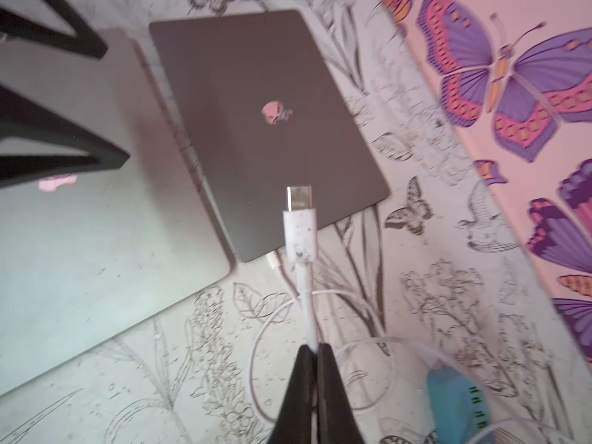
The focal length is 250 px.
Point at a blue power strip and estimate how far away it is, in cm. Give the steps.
Pixel: (459, 406)
Edges: (432, 410), (485, 399)
Size in the image = √((485 - 432)² + (410 - 399)²) = 54 px
Actual size ≈ 5.8 cm
Depth = focal length × actual size / size in the image = 250 × 5.8 / 54 = 26.9 cm
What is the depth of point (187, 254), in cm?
24.7
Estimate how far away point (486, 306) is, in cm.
34.6
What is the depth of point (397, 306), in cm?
30.9
